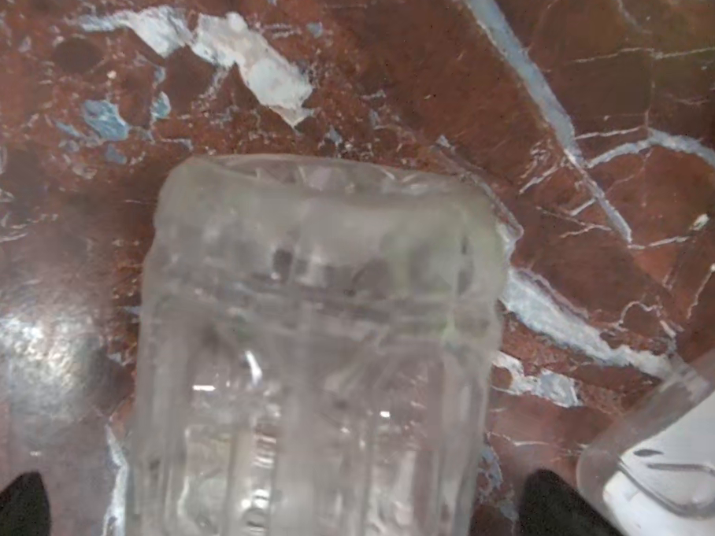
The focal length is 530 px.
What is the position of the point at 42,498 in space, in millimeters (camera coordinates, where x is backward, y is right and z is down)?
(-91, -56, 38)

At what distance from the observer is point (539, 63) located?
0.451 ft

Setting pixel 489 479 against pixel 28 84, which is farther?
pixel 489 479

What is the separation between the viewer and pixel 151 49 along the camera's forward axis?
0.370 ft

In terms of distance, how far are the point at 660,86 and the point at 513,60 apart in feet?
0.136

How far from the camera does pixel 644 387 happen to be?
0.543ft

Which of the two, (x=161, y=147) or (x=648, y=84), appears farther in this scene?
(x=648, y=84)

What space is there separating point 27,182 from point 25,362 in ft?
0.132

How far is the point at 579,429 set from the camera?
162 mm

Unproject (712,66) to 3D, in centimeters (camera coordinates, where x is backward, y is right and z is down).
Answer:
(-15.0, 9.2, -5.1)

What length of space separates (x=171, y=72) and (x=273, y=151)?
0.097 feet

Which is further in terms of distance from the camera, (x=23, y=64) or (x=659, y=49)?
(x=659, y=49)

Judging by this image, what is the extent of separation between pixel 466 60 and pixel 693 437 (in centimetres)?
10.1

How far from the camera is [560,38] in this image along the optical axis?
0.137 meters

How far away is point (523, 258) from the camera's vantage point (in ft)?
0.483

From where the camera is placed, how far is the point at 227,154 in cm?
12.2

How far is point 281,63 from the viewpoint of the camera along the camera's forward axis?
121mm

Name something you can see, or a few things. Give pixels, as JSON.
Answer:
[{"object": "clear unlabelled bottle", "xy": [310, 345]}]
